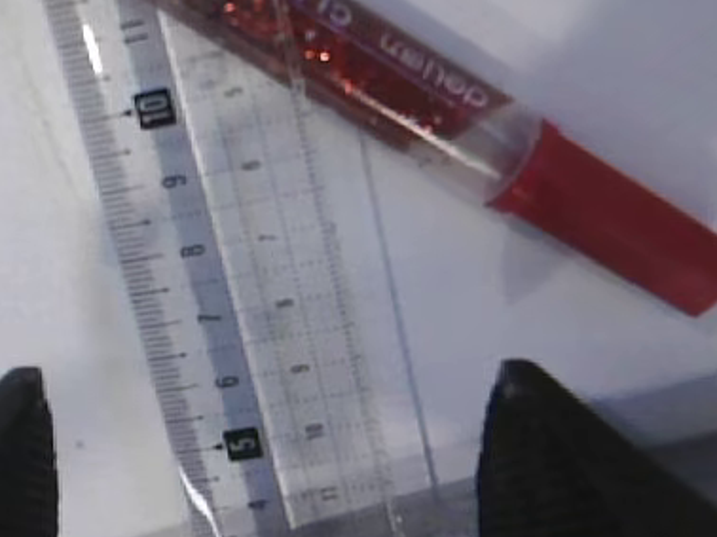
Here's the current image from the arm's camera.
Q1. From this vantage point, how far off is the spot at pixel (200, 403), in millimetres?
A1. 133

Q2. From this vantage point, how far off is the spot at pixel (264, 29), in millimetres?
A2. 116

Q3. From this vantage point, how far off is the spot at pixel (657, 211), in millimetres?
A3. 129

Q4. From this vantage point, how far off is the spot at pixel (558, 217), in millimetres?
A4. 127

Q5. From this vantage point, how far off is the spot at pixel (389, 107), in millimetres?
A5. 120

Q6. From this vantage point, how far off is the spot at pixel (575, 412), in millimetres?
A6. 107

